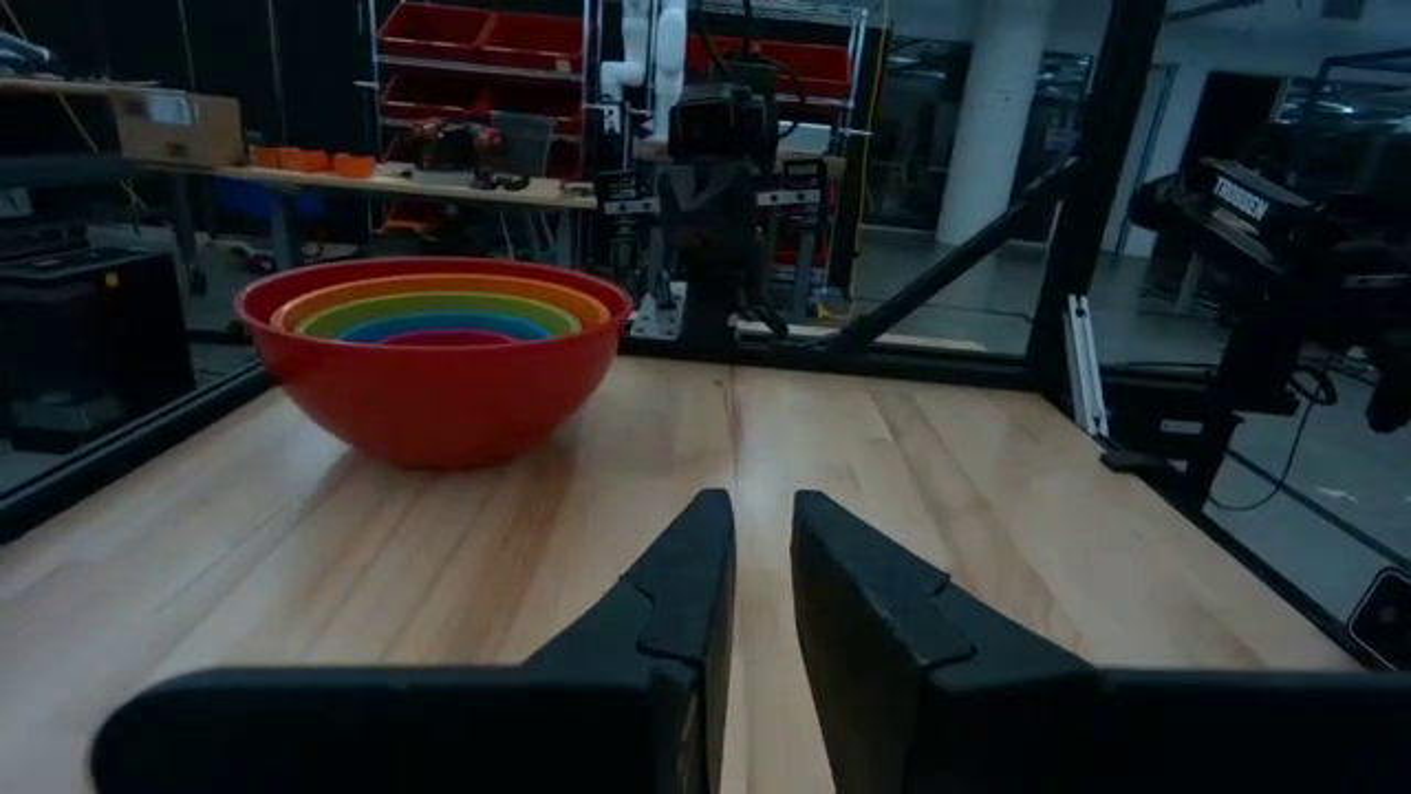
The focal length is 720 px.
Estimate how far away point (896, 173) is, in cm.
492.7
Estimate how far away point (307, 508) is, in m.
0.435
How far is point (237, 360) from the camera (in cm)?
286.4
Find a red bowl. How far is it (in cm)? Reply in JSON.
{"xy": [437, 406], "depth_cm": 41.6}
